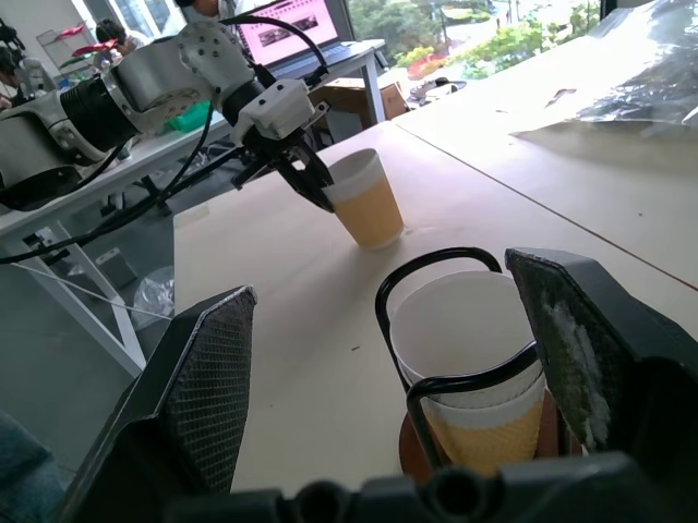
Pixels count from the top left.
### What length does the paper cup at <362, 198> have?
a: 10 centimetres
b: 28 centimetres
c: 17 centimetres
a

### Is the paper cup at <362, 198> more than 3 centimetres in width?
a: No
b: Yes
b

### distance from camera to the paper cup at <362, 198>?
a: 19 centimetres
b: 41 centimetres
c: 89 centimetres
b

